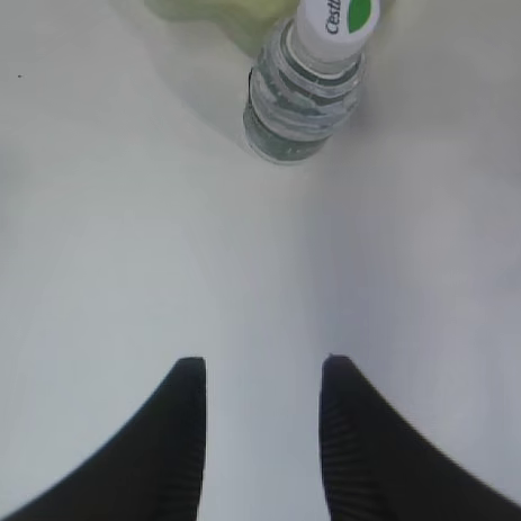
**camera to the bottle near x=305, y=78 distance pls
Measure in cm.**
25.9 cm

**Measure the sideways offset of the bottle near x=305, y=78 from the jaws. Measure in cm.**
2.1 cm to the right

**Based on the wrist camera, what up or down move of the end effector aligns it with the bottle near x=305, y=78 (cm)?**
5.9 cm up

